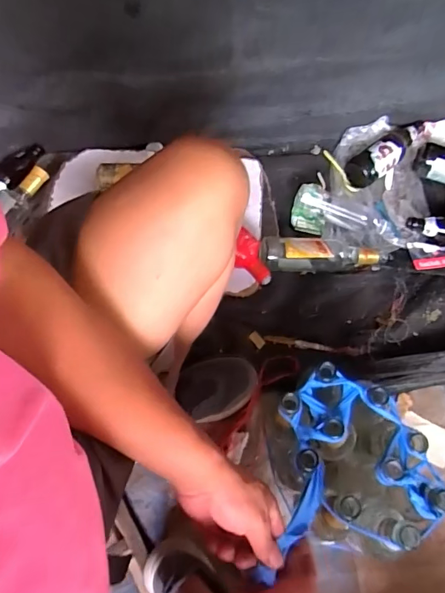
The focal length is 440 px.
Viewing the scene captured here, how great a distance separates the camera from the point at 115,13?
2.396 ft

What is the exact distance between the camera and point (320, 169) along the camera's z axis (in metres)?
1.004

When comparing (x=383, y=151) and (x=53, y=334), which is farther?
(x=383, y=151)

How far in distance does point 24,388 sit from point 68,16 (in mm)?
696

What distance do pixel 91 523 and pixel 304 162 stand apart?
0.898 meters

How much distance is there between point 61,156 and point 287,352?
0.676 m

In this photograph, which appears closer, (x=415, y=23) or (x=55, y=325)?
(x=55, y=325)

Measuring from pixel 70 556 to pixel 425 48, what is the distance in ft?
3.222

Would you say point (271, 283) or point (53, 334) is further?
point (271, 283)

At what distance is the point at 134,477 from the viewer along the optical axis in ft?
2.468

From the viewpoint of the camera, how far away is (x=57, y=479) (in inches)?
10.89

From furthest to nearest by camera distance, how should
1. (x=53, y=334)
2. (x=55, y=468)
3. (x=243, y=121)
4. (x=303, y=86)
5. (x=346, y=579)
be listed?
(x=243, y=121) > (x=303, y=86) > (x=346, y=579) > (x=53, y=334) > (x=55, y=468)

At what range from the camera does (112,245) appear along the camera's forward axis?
1.289 ft

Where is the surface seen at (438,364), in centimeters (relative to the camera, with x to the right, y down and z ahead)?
(40.0, 12.6, 81.3)

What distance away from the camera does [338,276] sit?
3.002ft

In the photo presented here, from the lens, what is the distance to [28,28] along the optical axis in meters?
0.748

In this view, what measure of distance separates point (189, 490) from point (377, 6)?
829 millimetres

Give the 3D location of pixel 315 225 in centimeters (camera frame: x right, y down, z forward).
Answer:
(20.2, -15.4, 95.5)

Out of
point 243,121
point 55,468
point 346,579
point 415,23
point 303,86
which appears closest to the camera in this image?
point 55,468

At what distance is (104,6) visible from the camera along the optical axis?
719mm

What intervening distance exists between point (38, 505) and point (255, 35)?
81.0 centimetres

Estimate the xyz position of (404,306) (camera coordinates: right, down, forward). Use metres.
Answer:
(0.370, 0.020, 0.896)

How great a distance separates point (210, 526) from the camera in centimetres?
47.2
